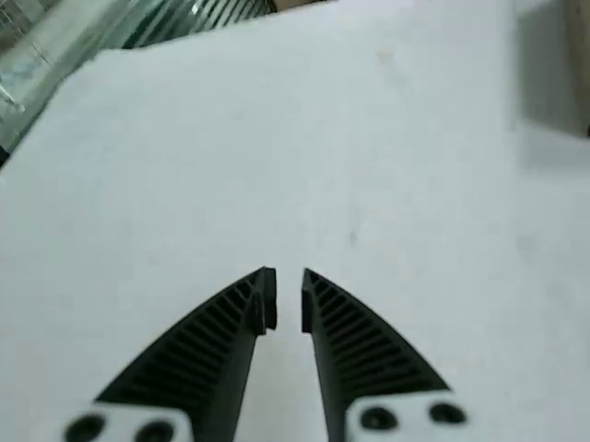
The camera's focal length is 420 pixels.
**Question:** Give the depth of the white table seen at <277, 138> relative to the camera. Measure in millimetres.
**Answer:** Roughly 320 mm.

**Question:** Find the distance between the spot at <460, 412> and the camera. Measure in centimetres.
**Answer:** Looks like 7.3 cm.

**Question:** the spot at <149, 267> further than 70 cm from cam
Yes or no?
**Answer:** no

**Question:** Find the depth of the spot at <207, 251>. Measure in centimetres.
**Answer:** Around 27.5 cm.

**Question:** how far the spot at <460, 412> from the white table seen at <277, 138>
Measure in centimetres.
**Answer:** I get 26.9 cm.

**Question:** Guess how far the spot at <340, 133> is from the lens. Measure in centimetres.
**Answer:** About 30.0 cm.

